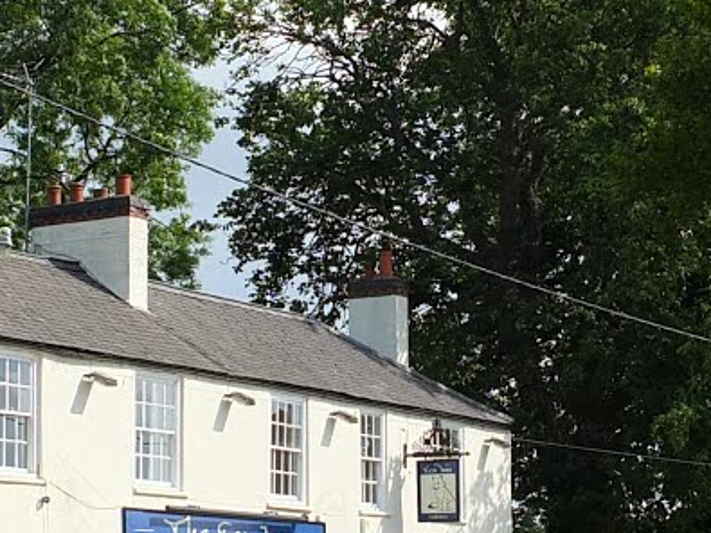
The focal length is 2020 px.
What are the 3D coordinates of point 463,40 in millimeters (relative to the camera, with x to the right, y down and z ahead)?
(2500, -5212, 46890)

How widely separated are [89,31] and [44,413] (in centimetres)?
1556

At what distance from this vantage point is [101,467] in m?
31.9

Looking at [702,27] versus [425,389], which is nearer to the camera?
[702,27]

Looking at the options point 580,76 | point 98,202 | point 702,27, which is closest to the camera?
point 702,27

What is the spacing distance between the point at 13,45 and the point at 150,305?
10866 mm

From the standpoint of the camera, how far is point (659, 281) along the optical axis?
4272cm

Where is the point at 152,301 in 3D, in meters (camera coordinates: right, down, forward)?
(-3.62, 0.63, 36.25)

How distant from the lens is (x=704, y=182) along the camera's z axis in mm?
20199

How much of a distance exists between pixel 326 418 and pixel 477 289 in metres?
10.2

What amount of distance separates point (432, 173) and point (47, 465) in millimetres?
18818

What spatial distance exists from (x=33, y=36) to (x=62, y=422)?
50.3 feet

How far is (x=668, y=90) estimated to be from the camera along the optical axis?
2011 cm

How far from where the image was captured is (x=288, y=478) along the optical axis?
119 ft

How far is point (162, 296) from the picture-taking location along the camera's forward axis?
36937 mm

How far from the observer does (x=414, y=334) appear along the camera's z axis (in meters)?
47.9

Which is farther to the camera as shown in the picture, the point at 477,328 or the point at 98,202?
the point at 477,328

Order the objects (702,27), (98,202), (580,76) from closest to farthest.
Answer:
(702,27) < (98,202) < (580,76)

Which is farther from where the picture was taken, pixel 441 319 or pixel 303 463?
pixel 441 319

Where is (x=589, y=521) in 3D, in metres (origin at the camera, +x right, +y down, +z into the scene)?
(5.35, 5.83, 45.96)

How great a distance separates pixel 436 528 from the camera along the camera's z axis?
40.4m

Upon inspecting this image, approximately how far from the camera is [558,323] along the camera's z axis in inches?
1778

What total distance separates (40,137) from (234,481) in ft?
43.9
